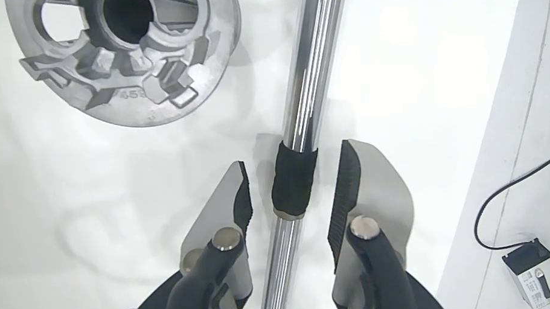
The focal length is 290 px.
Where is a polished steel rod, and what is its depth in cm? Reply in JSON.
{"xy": [323, 3], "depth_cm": 10.2}
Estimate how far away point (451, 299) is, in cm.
90.8
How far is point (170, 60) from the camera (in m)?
0.072
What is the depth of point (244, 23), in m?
0.121
